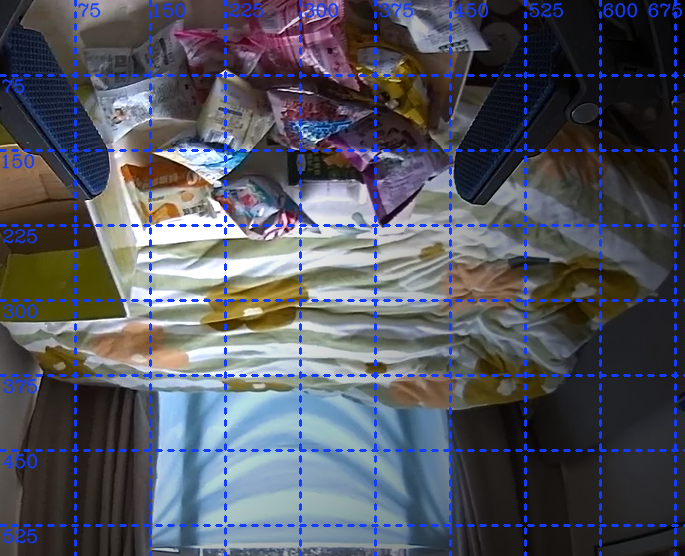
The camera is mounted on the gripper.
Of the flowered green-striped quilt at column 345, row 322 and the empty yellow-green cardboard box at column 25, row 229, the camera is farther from the flowered green-striped quilt.
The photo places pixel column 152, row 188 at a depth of 45.5 centimeters.
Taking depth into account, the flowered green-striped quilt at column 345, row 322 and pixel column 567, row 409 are 98.6 centimeters apart.
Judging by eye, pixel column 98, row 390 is 146.8 centimeters from the camera.
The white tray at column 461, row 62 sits 39.6 centimeters from the camera.
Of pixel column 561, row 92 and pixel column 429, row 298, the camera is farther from pixel column 429, row 298.
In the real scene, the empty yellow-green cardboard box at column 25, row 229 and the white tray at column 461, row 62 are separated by 65.1 centimeters, point to point.
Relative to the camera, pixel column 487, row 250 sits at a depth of 100.0 centimeters.
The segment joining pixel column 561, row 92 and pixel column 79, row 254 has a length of 66.7 centimeters.
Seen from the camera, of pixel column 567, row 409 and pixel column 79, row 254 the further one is pixel column 567, row 409.
